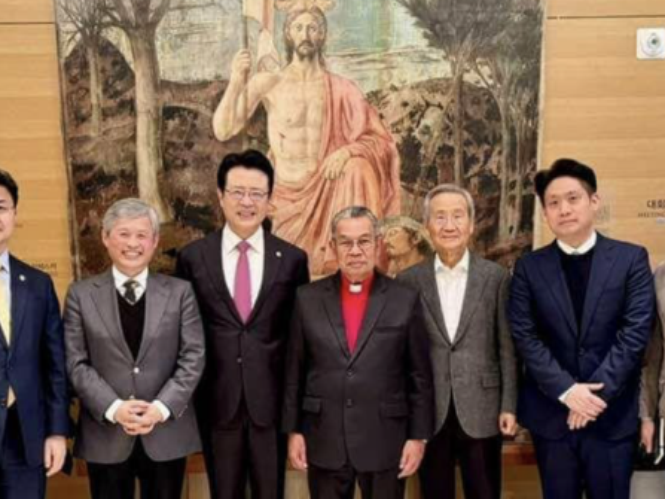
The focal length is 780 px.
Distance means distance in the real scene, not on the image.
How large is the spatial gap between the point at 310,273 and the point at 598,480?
1.69 meters

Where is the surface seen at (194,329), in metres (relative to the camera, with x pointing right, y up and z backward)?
(-0.58, -0.34, -3.25)

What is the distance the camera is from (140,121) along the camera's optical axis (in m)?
3.88

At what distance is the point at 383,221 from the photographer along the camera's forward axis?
396cm

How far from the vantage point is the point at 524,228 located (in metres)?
3.99

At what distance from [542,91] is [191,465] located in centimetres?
253

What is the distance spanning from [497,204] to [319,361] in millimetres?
1343

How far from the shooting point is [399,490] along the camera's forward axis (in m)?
3.29

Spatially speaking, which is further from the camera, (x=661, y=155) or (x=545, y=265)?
(x=661, y=155)

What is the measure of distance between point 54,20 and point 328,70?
1.33m

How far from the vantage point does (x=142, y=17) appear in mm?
3875

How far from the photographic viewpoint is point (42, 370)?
314cm

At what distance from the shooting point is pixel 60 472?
3.48m

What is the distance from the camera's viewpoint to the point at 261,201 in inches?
135

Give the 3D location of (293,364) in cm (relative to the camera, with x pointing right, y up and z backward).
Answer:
(-16, -49, -330)

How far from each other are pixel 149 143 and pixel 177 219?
0.39m

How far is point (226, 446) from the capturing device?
336 cm

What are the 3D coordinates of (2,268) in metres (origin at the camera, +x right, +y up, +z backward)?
(-1.28, -0.08, -3.06)

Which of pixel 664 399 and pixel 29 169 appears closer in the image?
pixel 664 399

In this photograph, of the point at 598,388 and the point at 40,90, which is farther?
the point at 40,90

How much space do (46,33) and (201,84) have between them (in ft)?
2.54
